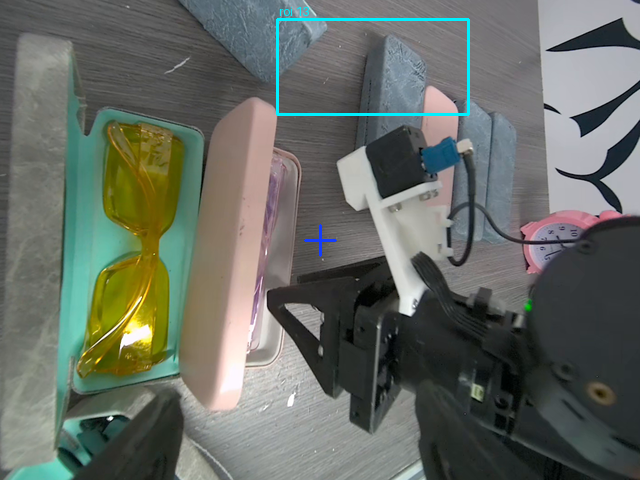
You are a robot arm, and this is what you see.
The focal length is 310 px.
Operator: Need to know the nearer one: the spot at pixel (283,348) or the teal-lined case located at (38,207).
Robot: the teal-lined case located at (38,207)
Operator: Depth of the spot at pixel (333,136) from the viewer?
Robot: 305 mm
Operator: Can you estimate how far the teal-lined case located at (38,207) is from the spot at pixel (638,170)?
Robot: 817 mm
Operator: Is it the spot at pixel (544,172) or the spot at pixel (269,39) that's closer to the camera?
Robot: the spot at pixel (269,39)
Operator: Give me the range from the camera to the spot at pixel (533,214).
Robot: 584 mm
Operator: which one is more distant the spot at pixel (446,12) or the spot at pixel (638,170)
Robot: the spot at pixel (638,170)
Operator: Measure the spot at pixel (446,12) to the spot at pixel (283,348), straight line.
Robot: 463 mm
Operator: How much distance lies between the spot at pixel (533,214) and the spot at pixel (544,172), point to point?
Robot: 93 mm
